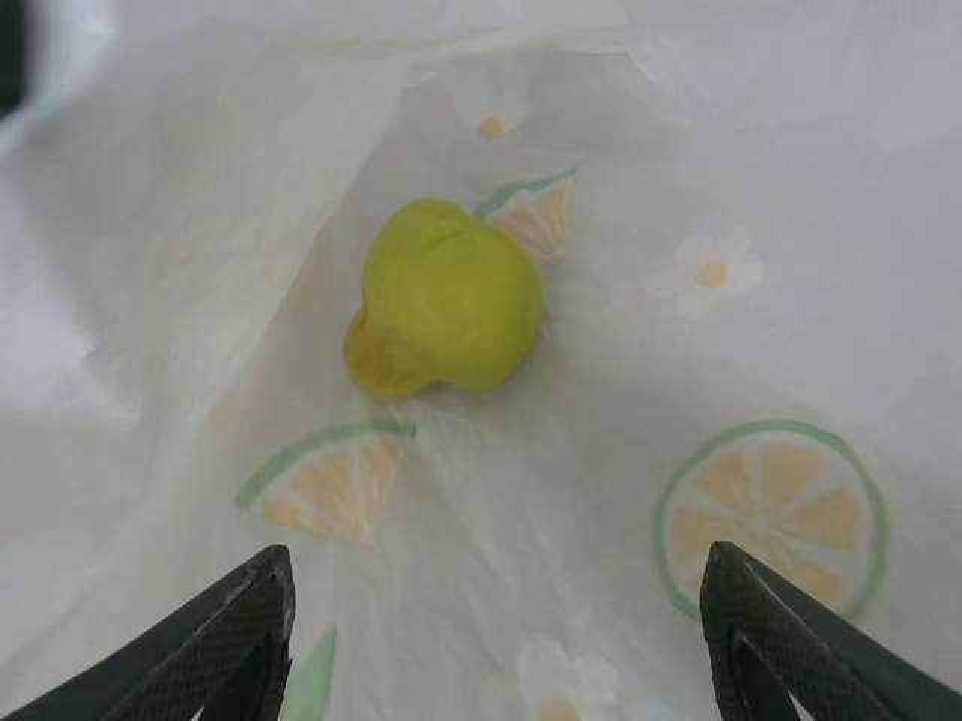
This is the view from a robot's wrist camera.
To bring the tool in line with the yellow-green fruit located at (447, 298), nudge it left.
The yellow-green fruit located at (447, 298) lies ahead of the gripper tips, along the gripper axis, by fourteen centimetres.
